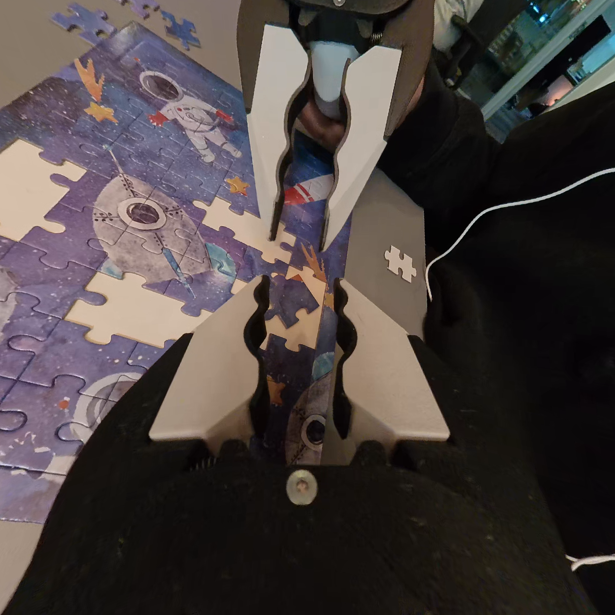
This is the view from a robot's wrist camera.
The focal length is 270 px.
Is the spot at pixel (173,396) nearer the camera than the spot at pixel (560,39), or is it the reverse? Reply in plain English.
Going with the spot at pixel (173,396).
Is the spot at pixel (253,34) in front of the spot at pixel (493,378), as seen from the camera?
Yep.
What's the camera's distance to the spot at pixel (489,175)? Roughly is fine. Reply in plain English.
Its depth is about 28 cm.
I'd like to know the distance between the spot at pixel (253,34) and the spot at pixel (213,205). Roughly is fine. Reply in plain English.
They're about 9 cm apart.
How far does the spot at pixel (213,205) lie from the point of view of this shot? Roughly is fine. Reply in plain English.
I'd estimate 18 cm.
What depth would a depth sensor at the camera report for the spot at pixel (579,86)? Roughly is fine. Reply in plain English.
About 204 cm.
